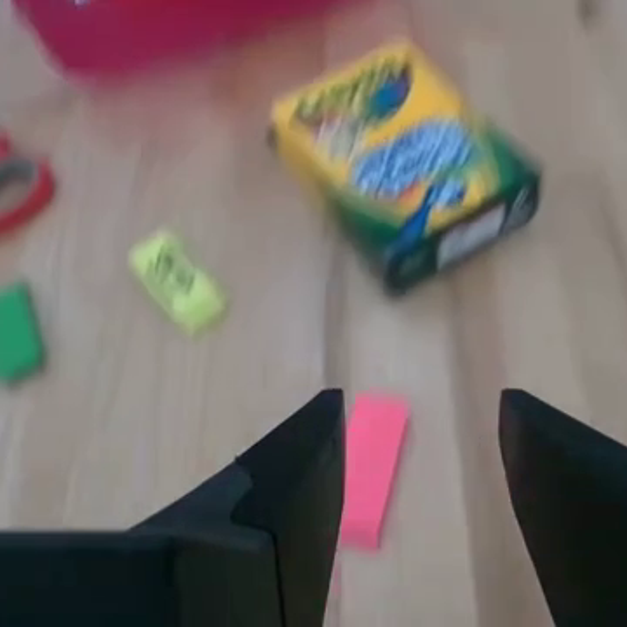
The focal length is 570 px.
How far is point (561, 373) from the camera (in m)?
0.203
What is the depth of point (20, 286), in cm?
23.9
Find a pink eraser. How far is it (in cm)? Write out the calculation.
Pixel: (378, 420)
Edge pixels: (353, 544), (382, 395)
Span in the image = √((382 − 353)² + (544 − 395)²) = 152 px
Actual span ≈ 5.0 cm
Depth = focal length × actual span ÷ span in the image = 570 × 5.0 ÷ 152 = 18.8 cm
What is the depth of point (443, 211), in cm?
21.1
